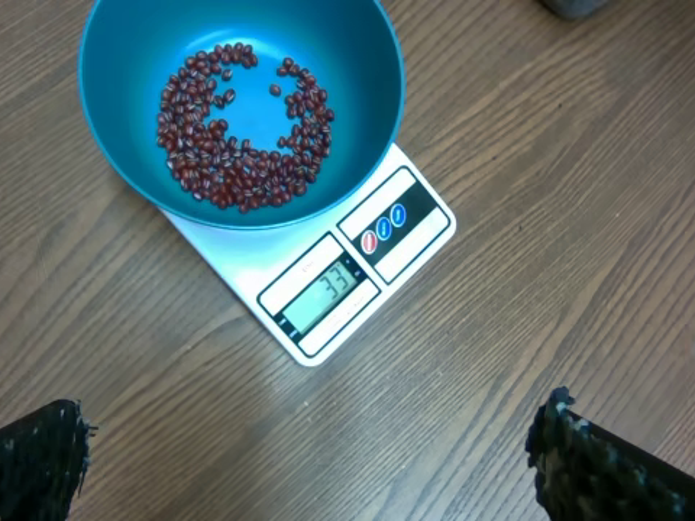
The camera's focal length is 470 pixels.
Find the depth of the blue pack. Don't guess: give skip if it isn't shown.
skip
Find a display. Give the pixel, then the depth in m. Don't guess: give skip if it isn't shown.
(326, 284), 0.315 m
